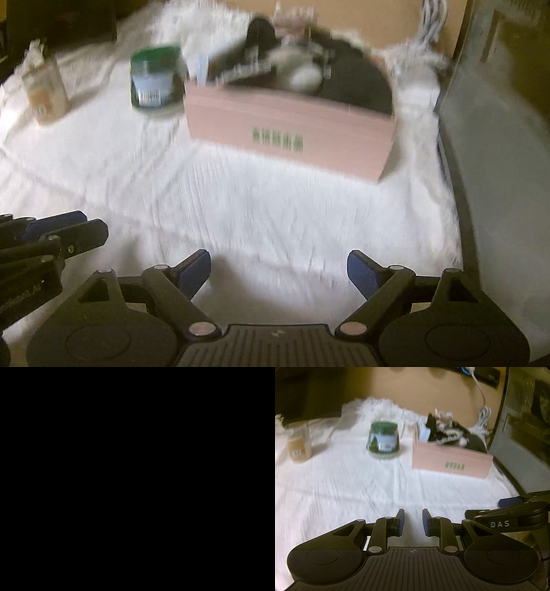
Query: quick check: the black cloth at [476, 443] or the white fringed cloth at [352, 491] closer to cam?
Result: white fringed cloth
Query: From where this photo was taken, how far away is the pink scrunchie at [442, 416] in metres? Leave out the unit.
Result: 0.32
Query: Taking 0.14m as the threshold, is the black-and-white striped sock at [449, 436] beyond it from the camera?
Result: yep
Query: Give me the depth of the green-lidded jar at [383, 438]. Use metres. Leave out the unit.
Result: 0.27
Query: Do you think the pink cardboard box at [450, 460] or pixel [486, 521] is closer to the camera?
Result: pixel [486, 521]
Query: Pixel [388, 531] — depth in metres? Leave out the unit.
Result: 0.09
